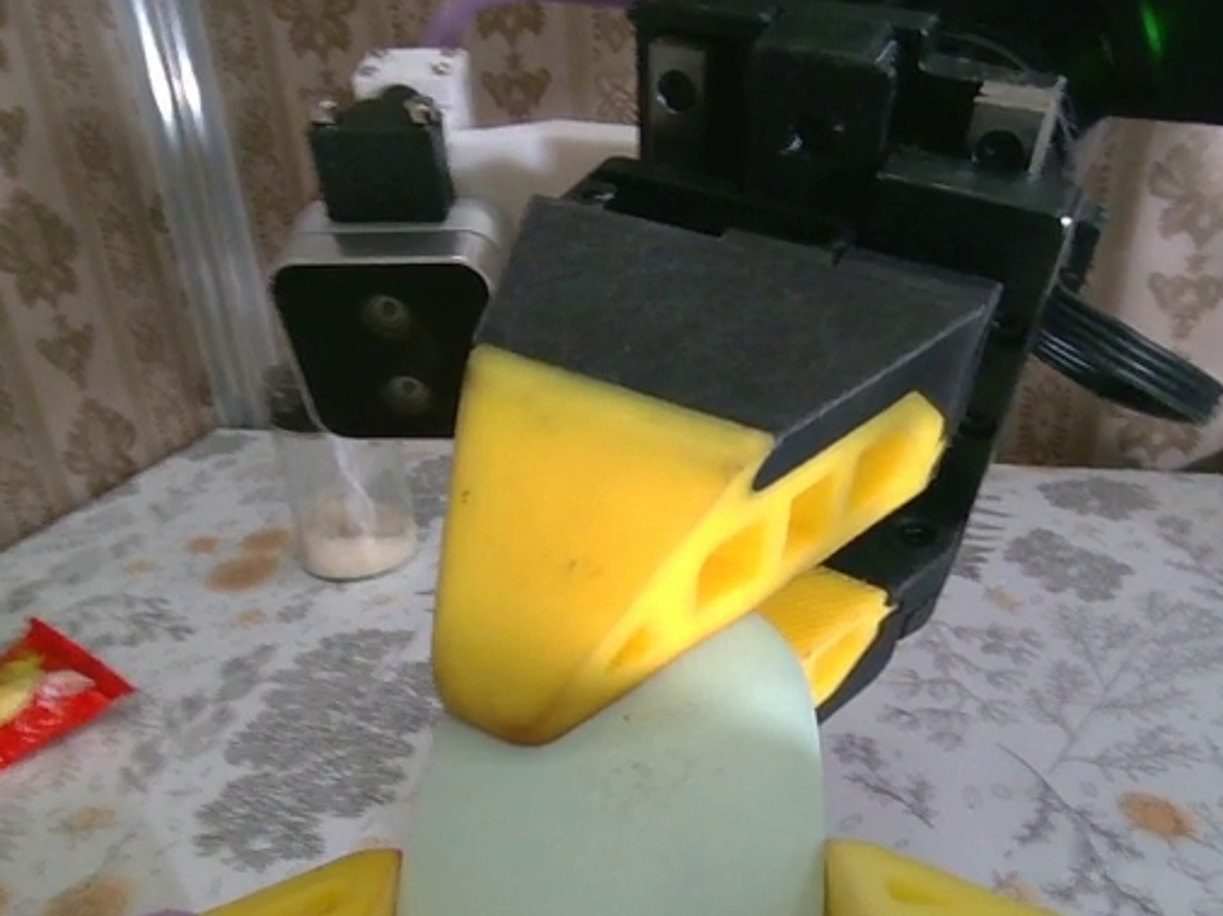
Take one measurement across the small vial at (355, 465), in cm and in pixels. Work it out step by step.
True size ≈ 6.3 cm
Endpoints: (285, 480), (403, 455)
Size in the image = √((403 − 285)² + (480 − 455)²) = 121 px
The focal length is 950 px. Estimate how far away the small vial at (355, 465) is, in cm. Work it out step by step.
Distance from the camera = focal length × true size ÷ size in the image = 950 × 6.3 ÷ 121 = 49.5 cm
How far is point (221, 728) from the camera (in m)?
0.399
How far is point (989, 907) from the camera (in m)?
0.074
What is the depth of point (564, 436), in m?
0.094
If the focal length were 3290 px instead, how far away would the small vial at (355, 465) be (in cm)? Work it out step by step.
Distance from the camera = focal length × true size ÷ size in the image = 3290 × 6.3 ÷ 121 = 171.3 cm
